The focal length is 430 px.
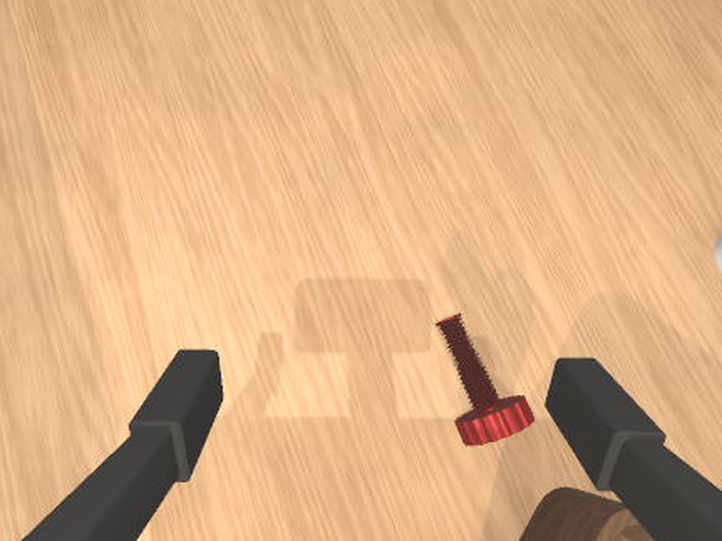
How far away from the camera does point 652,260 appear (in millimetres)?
289

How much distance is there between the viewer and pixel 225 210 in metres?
0.260

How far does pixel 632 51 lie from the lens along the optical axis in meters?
0.341

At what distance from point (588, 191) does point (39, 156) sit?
1.134 feet

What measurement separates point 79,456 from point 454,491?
0.640 ft

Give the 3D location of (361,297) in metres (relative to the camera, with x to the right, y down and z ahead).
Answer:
(0.000, 0.016, 0.256)

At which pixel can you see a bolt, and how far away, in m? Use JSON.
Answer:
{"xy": [481, 394], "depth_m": 0.224}

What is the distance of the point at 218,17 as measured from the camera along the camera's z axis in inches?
11.84

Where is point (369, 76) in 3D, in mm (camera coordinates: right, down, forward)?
(5, -132, 303)

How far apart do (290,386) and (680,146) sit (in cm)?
31.6

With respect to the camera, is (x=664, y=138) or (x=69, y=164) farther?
(x=664, y=138)

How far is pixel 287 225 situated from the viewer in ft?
0.862

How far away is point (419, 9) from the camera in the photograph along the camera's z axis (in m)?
0.326

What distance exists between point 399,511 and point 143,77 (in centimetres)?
30.2

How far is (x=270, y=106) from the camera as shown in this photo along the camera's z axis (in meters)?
0.286

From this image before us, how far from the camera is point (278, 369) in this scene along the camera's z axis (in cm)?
23.7
